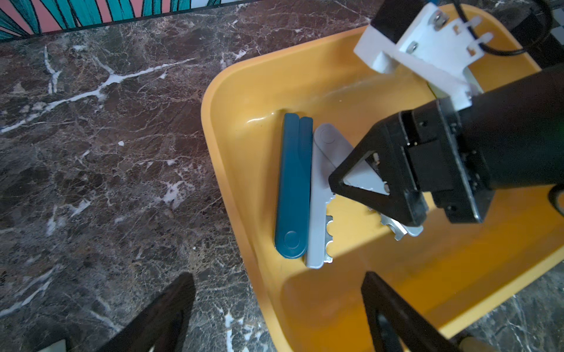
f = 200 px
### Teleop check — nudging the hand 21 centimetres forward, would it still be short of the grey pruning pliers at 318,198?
no

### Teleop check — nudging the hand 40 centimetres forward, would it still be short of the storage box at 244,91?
no

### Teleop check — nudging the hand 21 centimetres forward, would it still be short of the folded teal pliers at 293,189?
no

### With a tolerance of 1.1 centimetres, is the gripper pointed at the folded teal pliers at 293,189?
no

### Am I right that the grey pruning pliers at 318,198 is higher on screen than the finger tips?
Yes.

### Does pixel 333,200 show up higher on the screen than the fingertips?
Yes.

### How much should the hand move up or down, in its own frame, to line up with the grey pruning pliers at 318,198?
Shift 2.6 centimetres down.

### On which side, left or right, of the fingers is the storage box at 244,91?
Left, judging by the image.

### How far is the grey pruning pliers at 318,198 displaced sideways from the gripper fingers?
4.2 centimetres to the right, approximately.

